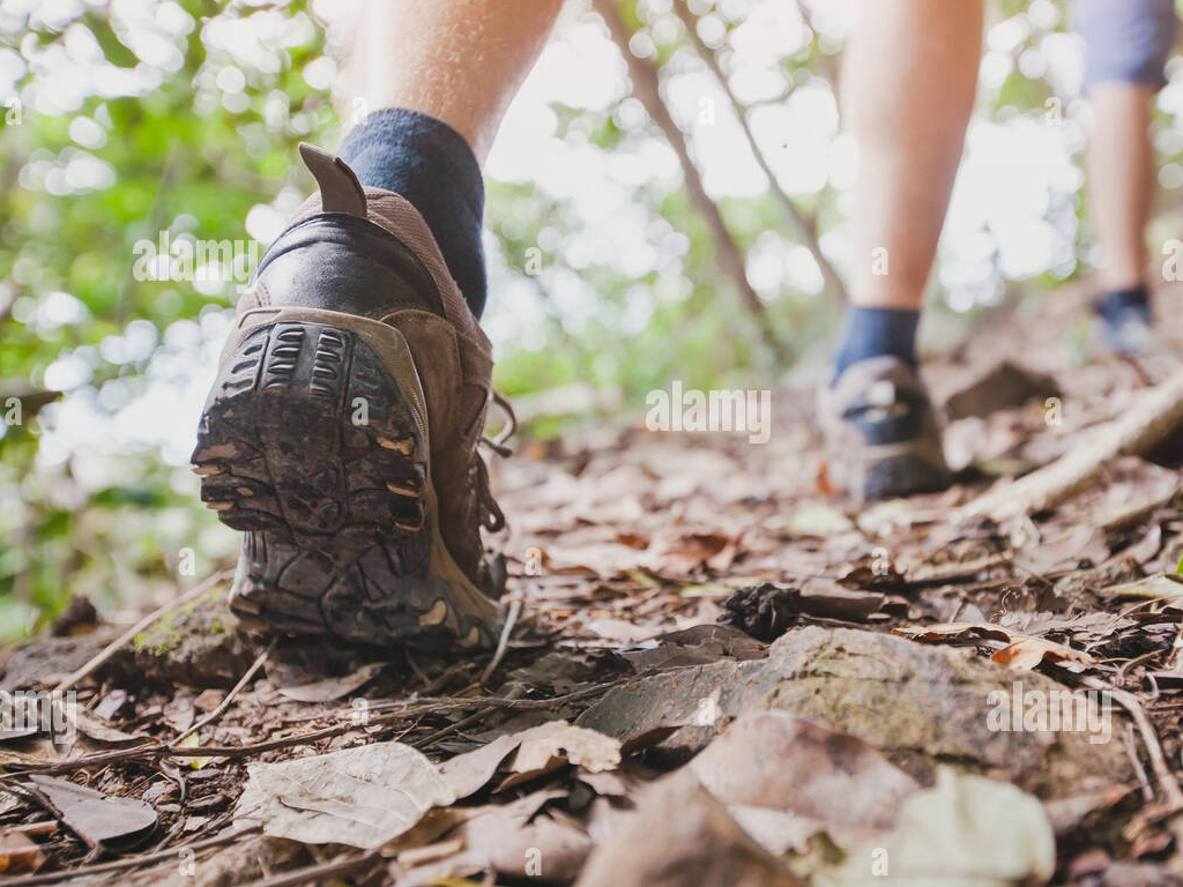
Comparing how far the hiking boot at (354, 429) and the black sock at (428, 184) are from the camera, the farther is the black sock.
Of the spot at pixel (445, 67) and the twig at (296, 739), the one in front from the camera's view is the twig at (296, 739).
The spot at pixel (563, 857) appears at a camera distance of 36.0 cm.
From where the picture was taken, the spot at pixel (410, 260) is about 51.2 cm away.
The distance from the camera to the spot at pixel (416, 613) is 54.2 cm.
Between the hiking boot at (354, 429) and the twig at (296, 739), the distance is 13.9 cm.
